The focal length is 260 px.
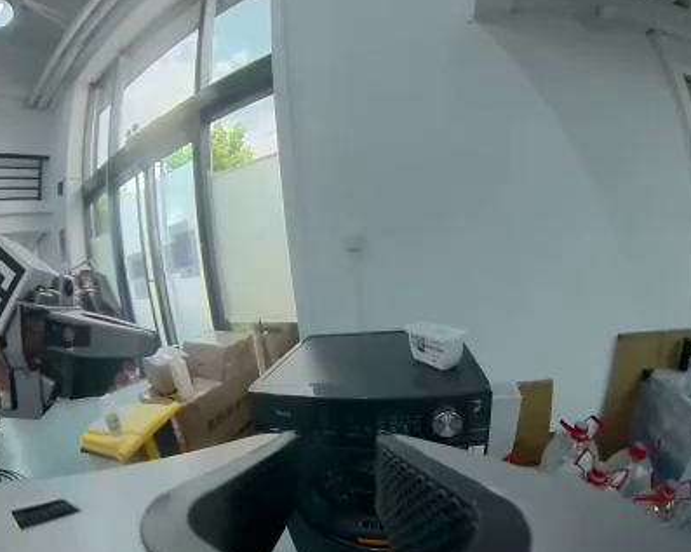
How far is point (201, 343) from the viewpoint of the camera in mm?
1614

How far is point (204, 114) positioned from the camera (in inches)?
77.48

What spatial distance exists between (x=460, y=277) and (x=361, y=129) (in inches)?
35.74

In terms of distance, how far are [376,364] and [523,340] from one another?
0.915 meters

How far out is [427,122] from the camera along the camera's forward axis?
1.200m

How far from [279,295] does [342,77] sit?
1.474 meters

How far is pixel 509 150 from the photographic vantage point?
109.9 centimetres

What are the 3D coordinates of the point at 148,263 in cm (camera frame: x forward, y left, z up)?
(231.6, 200.4, 16.1)

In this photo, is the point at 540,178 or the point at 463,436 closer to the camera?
the point at 463,436

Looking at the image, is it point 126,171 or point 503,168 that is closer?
point 503,168

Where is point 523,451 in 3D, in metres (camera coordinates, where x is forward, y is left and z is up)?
(1.017, -0.915, -0.871)

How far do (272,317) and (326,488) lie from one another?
146.4 cm

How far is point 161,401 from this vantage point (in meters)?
1.239

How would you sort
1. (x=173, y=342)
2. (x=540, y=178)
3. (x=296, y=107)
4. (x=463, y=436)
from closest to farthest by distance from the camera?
(x=463, y=436), (x=540, y=178), (x=296, y=107), (x=173, y=342)

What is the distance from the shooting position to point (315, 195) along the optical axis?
1.403 metres

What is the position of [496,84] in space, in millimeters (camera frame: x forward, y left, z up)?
(1076, -752, 971)

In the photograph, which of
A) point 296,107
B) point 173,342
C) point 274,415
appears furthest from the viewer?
point 173,342

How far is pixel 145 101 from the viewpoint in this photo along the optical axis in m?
2.219

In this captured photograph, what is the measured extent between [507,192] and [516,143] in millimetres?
249

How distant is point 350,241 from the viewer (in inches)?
53.97

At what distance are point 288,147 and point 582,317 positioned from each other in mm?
1801

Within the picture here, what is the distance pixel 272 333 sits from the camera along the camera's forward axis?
2013mm

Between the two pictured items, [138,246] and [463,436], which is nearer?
[463,436]
